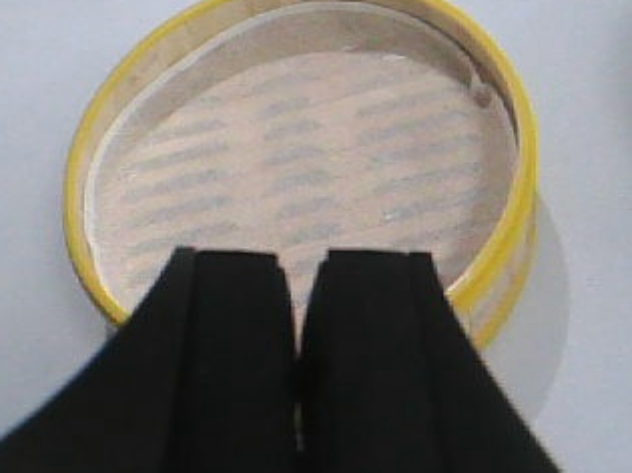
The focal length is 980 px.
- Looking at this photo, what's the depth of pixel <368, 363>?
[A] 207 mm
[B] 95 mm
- B
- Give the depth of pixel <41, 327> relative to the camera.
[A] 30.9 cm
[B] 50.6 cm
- B
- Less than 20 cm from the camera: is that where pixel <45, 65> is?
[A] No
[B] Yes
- A
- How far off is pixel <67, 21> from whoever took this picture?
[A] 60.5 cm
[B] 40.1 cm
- A
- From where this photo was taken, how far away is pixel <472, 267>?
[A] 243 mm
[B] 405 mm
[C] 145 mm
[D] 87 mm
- B
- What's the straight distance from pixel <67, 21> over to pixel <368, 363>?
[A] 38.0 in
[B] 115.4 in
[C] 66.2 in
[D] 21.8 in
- D
